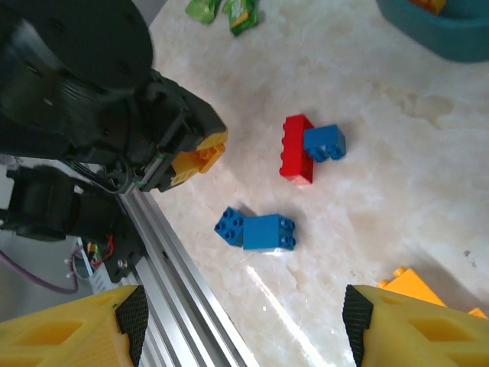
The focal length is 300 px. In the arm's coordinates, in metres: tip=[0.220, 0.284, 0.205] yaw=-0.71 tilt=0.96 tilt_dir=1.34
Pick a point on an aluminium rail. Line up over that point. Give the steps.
Aluminium rail: pixel (183, 290)
Going straight down, the gripper lands at: (375, 300)
Offset right in the picture ≈ -0.217 m
Offset up in the picture ≈ 0.012 m
Picture right, in the arm's axes = (cos(yaw), sin(yaw)) = (cos(-0.71), sin(-0.71)) = (0.758, -0.652)
Picture up, in the arm's axes = (-sin(yaw), cos(yaw)) = (0.652, 0.758)
Move = offset right · picture right + offset up · picture up = -0.217 · (0.758, -0.652) + 0.012 · (0.652, 0.758) = (-0.157, 0.151) m
Target = tip + move = (0.220, 0.284) + (-0.157, 0.151) = (0.063, 0.435) m
Distance to move = √((-0.157)² + 0.151²) = 0.218 m
Lined up to begin with (within 0.02 m)? 0.218 ≥ 0.02, so no
